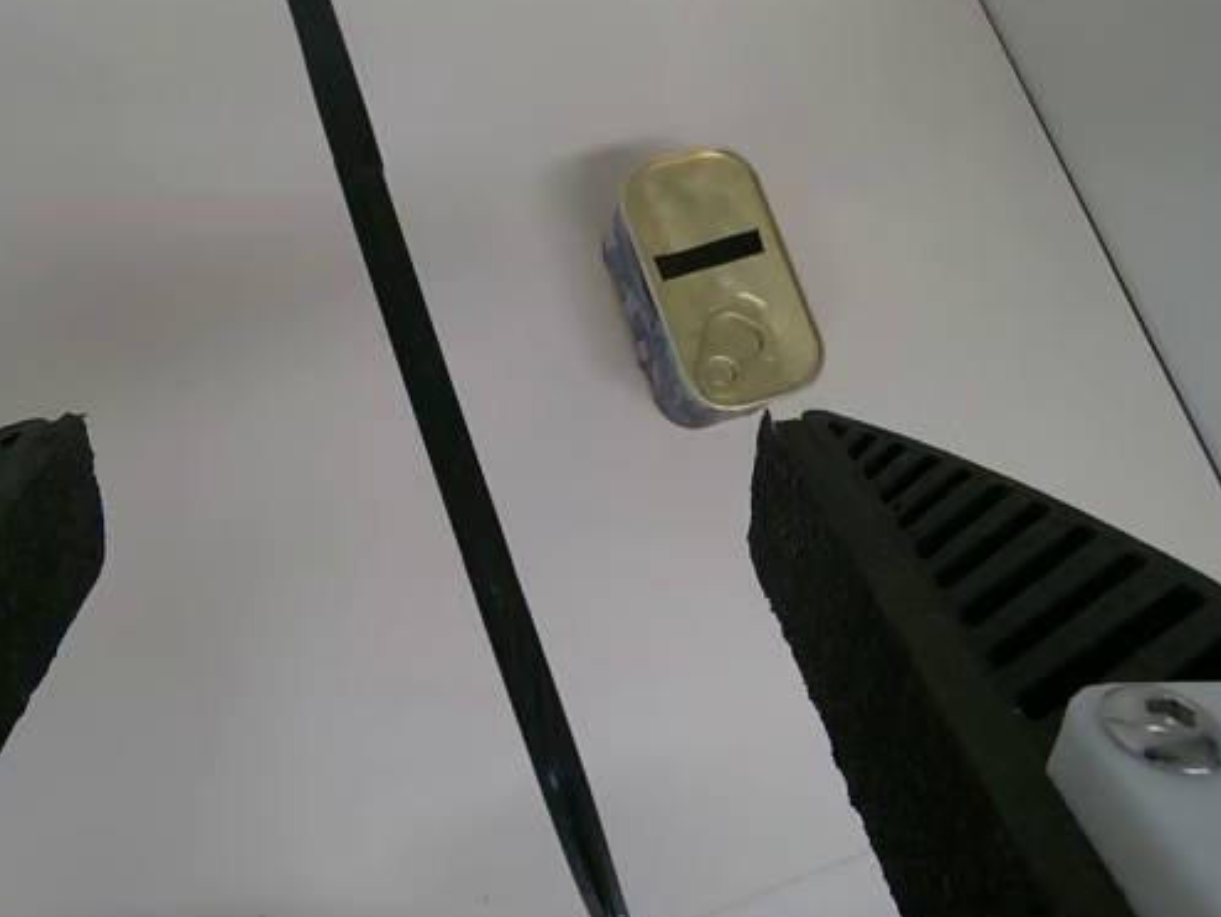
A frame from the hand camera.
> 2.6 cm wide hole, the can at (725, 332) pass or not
no
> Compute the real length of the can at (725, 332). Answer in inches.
Maybe 4.0 in.
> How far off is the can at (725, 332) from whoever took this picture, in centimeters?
Approximately 35.6 cm.
